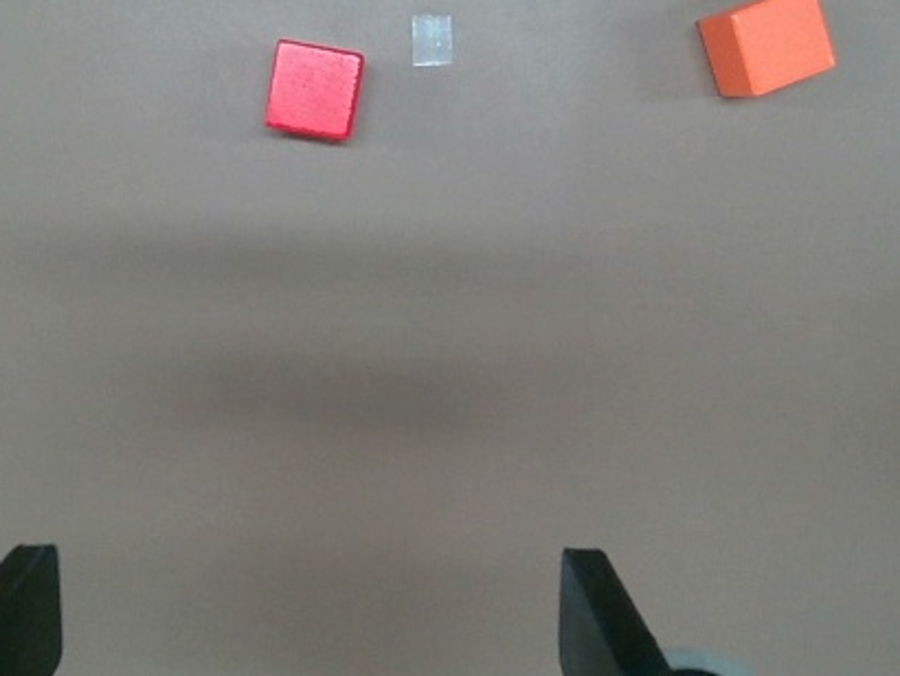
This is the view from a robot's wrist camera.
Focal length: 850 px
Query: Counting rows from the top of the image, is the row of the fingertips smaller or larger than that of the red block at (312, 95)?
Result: Larger.
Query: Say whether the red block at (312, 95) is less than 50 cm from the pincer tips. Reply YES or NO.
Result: YES.
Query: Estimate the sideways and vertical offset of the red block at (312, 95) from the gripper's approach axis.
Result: Left: 2.1 cm, up: 11.9 cm.
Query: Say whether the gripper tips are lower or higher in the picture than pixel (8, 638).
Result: Higher.
